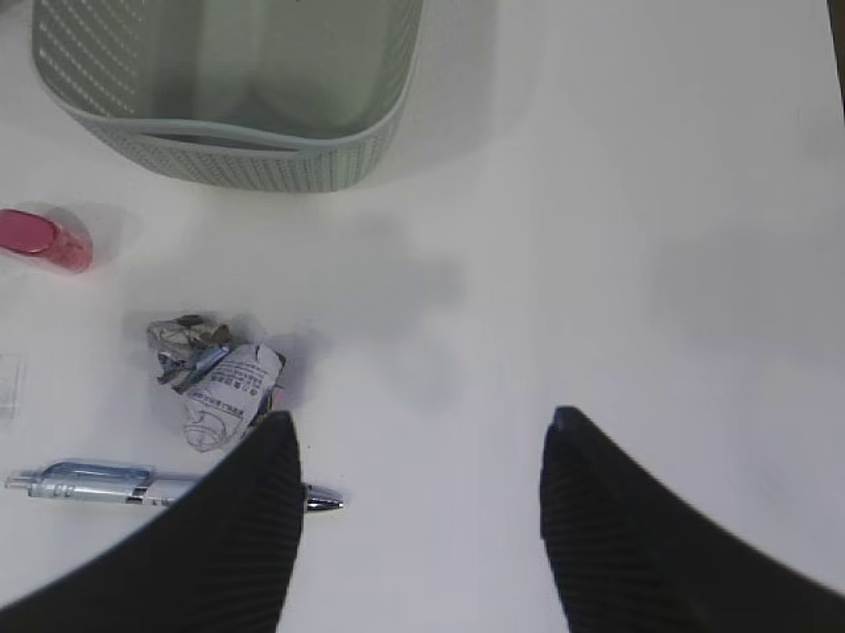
What's the left-right separation from the fingertips to the paper near <215, 375>? In metres, please. Digits only. Count left as positive.
0.090
How far is the pen near <120, 487> laterally from where the fingertips are? In metres, please. Digits only. Use signs: + is left.
0.132
How far past the fingertips, in the pointing direction, is the paper near <215, 375>? In metres, please. Digits only.
0.155
how far in front of the tool tip is the pen near <120, 487>, along the approach
In metres, please. Digits only.
0.135
